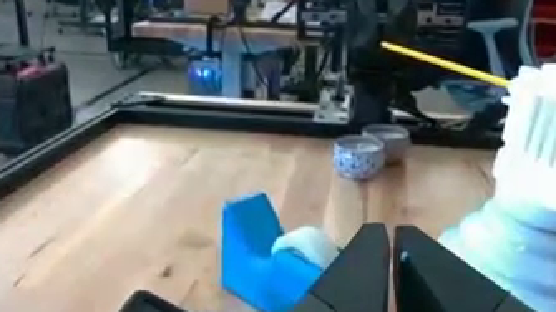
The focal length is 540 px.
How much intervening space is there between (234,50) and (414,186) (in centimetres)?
175.7

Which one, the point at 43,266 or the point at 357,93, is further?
the point at 357,93

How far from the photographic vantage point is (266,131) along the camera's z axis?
2.572 feet

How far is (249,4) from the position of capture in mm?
2418

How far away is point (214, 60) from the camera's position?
2.375m

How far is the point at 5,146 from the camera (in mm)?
2733

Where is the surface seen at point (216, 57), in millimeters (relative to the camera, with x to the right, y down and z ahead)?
(-250, -417, 2305)

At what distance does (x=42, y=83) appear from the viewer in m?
2.790

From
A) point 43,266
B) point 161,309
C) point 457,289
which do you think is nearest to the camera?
point 457,289

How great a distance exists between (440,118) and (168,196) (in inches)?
16.33

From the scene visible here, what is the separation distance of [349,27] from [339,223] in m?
0.209

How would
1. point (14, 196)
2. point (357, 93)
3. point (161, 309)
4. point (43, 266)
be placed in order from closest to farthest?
1. point (161, 309)
2. point (43, 266)
3. point (14, 196)
4. point (357, 93)

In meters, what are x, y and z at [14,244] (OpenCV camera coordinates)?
(-0.221, 0.075, 0.479)

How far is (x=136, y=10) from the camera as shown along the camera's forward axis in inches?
155.11

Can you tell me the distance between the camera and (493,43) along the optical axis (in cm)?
235.5

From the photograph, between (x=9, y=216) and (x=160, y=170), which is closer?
(x=9, y=216)

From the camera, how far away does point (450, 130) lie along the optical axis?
73.8cm

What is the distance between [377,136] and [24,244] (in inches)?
15.83

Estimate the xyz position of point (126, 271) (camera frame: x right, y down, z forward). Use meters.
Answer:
(-0.117, 0.091, 0.439)

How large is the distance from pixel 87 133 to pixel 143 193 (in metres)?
0.190

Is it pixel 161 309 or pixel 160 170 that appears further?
pixel 160 170

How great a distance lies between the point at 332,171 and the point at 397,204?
10.9cm

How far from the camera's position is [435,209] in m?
0.547
